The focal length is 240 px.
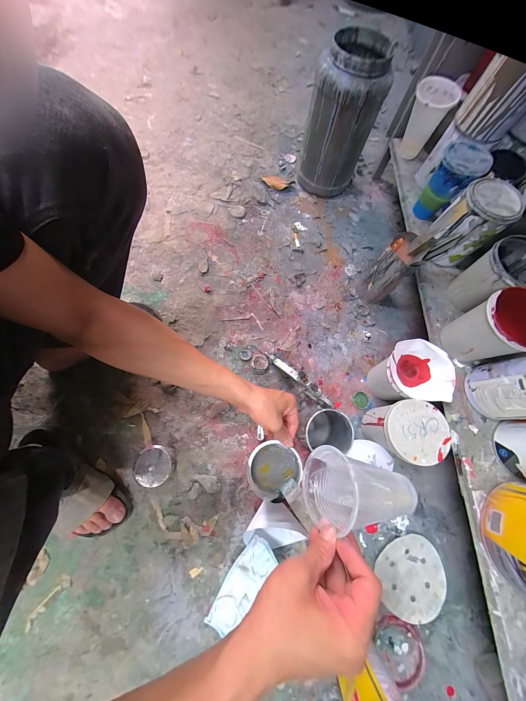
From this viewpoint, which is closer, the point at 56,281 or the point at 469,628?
the point at 56,281

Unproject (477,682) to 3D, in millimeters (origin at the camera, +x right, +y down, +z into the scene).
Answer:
(389, 602, 429)

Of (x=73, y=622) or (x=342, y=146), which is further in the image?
(x=342, y=146)

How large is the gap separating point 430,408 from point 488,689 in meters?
0.483

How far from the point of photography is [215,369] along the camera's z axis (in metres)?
0.352

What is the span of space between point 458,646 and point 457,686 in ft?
0.177

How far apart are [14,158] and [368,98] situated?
664mm

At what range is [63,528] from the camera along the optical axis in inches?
16.54

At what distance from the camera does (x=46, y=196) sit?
22.0 centimetres

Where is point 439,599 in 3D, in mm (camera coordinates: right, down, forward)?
(344, 486, 463)

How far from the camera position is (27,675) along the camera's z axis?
0.401 meters

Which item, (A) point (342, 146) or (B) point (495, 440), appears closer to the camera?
(B) point (495, 440)

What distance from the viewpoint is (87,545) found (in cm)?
45.3

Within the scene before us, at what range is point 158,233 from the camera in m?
0.666

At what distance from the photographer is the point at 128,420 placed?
1.703ft

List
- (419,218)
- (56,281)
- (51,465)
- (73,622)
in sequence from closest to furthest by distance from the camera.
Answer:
(56,281) → (51,465) → (73,622) → (419,218)

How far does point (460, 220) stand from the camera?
45.3 centimetres

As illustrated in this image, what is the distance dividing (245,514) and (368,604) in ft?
1.108

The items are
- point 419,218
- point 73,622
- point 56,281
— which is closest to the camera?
point 56,281

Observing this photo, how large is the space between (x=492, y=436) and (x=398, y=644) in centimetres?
42.6

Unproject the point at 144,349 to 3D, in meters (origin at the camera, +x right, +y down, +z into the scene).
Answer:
(-0.157, -0.001, 0.315)

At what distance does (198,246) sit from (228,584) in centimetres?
76.8

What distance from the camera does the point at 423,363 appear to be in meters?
0.496
